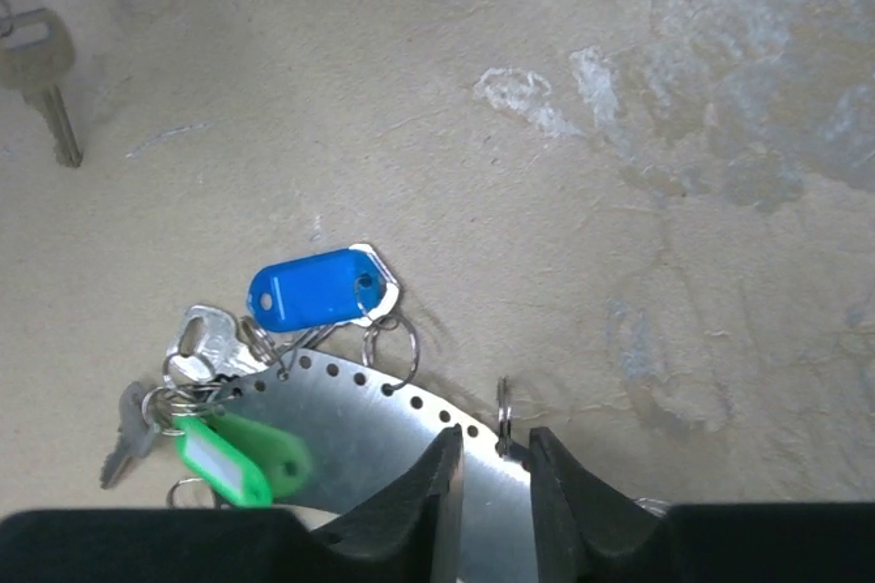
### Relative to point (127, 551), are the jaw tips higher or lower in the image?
Higher.

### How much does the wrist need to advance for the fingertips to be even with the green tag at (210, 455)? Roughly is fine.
About 1cm.

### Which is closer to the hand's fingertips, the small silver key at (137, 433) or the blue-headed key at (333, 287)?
The blue-headed key.

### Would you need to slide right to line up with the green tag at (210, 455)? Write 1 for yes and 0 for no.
0

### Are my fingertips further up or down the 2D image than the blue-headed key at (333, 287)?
Down.

